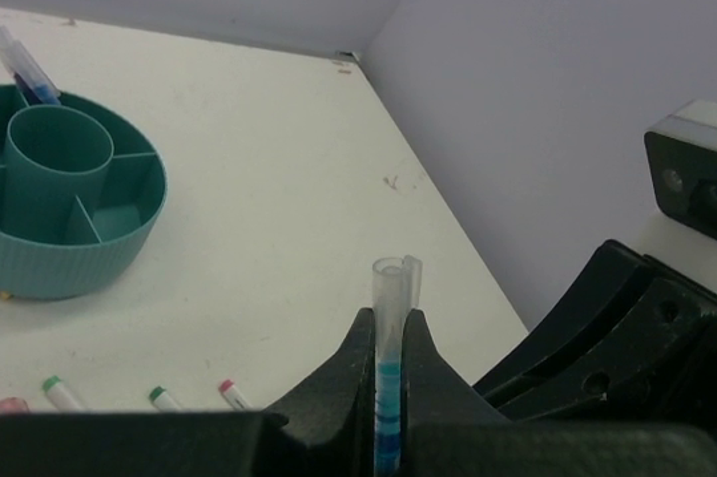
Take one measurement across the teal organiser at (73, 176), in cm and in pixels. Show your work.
Real size: about 16.1 cm
Opposite edges: (60, 297), (84, 98)
Size in pixels = sqrt((84 - 60)^2 + (297 - 98)^2) = 200 px
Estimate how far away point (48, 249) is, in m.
0.33
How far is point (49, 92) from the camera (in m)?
0.38
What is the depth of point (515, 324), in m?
0.77
